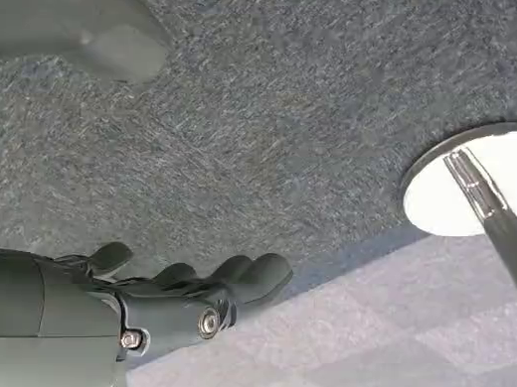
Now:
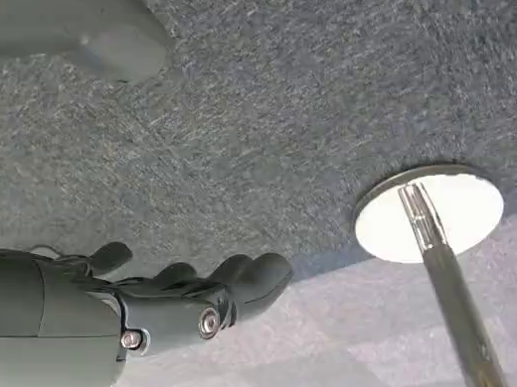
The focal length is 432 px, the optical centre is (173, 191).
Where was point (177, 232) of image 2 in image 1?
[218, 235]
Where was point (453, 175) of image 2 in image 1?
[503, 134]
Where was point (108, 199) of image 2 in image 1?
[145, 211]
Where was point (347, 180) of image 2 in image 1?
[387, 156]
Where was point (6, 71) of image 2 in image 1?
[29, 98]
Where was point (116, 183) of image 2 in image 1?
[150, 193]
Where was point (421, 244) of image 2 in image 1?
[479, 214]
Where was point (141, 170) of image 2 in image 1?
[173, 176]
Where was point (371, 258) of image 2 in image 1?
[426, 236]
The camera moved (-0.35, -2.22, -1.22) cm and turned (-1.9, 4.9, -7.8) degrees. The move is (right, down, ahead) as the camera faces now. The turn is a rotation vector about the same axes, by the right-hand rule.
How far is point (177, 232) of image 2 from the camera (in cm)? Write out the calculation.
Match in image 1: (218, 235)
Lens distortion: small
Corrected for the turn = (218, 235) rotated by (1.9, -4.9, 7.8) degrees = (176, 224)
Disparity in y = 224 − 232 = -8 px, too small to triangulate
Estimated depth ≈ 114.4 cm
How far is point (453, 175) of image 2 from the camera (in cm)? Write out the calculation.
Match in image 1: (503, 134)
Lens distortion: small
Corrected for the turn = (503, 134) rotated by (1.9, -4.9, 7.8) degrees = (454, 164)
Disparity in y = 164 − 175 = -11 px
Pixels from centre = 164 − 191 = -27 px
Depth = (focal length × move down − pixels from centre × move ahead) ÷ disparity = (432 × (-2.22) − (-27) × (-1.22)) ÷ (-11) = (-959.04 − 32.94) ÷ (-11) = -991.98 ÷ (-11) = 90.2 cm
